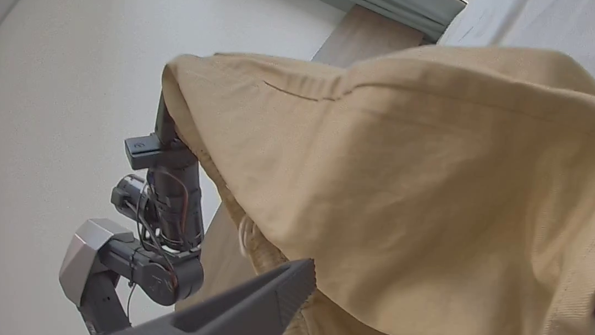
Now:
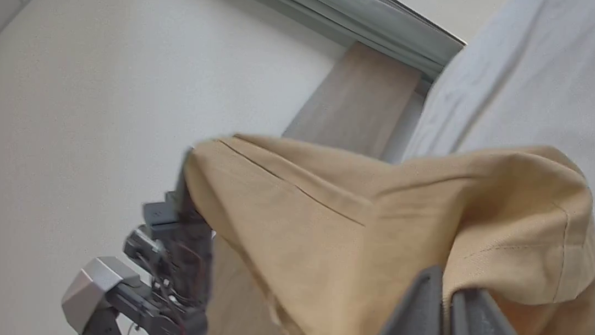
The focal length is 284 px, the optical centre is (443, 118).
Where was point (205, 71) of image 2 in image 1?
[204, 43]
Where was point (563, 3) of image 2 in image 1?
out of view
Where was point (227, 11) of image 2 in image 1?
out of view
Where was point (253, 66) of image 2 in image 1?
[252, 35]
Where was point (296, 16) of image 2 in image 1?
out of view
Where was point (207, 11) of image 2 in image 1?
out of view
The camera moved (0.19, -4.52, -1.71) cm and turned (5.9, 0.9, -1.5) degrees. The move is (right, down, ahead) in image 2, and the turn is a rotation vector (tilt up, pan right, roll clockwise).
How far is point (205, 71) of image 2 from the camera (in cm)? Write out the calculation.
Match in image 1: (204, 43)
Lens distortion: too large to triangulate
Depth by eye: about 106.1 cm
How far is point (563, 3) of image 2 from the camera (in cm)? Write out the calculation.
Match in image 1: out of view, so can't triangulate
Depth by eye: about 49.5 cm
